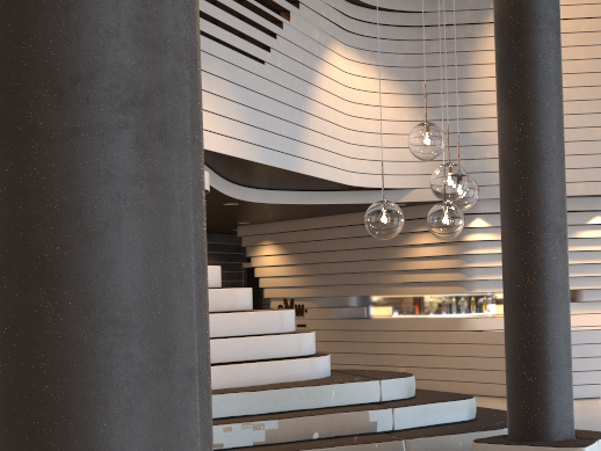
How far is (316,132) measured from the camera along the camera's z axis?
39.5 feet

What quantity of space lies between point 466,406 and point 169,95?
633cm

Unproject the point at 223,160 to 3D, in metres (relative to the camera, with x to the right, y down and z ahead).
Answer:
(-0.75, -0.64, 10.30)

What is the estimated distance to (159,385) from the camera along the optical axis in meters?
1.48

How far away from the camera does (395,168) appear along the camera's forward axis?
1356 cm

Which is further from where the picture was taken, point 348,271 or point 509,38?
point 348,271

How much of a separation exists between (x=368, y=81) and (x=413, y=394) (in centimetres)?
660

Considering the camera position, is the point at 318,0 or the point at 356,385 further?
the point at 318,0

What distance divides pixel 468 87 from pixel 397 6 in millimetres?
1412

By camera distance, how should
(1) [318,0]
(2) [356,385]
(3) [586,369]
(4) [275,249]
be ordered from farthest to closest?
(4) [275,249]
(3) [586,369]
(1) [318,0]
(2) [356,385]

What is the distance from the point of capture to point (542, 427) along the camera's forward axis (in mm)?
5468

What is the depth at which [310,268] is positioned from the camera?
16.5m

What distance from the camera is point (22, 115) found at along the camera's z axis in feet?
4.77

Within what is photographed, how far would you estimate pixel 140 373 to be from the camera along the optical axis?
57.5 inches

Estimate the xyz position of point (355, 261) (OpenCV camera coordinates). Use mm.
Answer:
(854, 558, 15733)

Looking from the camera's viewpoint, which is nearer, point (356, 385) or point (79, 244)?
point (79, 244)

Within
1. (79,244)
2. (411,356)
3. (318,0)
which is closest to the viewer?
(79,244)

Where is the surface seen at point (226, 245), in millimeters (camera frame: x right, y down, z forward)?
(-1277, 357, 18186)

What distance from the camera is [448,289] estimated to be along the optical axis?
14.4 meters

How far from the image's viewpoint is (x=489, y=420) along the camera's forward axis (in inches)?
298

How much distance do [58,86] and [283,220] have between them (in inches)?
605

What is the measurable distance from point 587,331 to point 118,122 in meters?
12.6

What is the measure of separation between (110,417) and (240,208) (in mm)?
12576
